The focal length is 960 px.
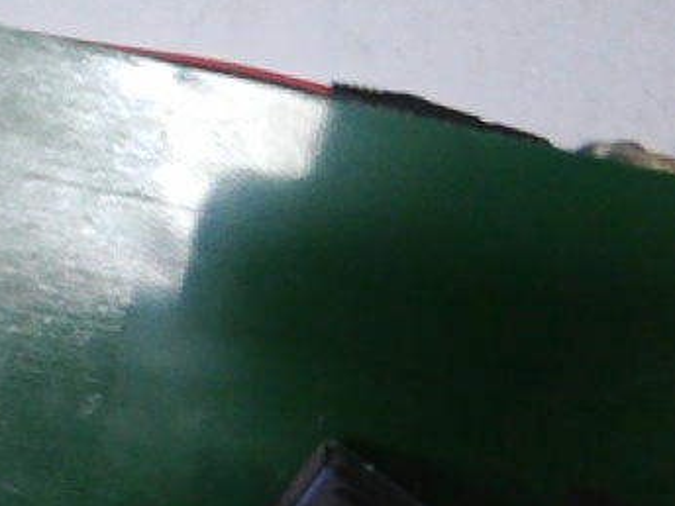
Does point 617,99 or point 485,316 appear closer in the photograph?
point 485,316

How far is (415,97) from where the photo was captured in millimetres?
228

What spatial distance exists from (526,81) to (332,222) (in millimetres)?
89

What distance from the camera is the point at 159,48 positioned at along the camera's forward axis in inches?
8.96

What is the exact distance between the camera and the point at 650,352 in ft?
0.53

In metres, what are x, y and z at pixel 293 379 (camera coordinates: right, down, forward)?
(-0.007, 0.021, 0.160)

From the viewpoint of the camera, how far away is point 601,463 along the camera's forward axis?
0.526 ft

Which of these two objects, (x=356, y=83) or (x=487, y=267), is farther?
(x=356, y=83)

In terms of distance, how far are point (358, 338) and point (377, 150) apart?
0.03 meters

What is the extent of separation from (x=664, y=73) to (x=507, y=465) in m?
0.12

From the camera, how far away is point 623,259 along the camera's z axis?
16.2 centimetres

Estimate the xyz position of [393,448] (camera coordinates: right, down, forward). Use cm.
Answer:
(0.9, 3.3, 16.0)

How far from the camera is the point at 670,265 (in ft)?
0.53

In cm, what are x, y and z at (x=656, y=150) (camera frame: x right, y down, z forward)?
(7.5, -2.4, 22.9)

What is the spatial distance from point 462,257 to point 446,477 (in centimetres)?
3.7

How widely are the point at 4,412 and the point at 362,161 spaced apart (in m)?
0.07

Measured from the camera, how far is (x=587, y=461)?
160 millimetres

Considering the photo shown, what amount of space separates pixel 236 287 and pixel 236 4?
0.09 m

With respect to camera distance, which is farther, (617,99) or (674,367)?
(617,99)

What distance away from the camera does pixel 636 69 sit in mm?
230

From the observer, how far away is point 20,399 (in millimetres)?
159
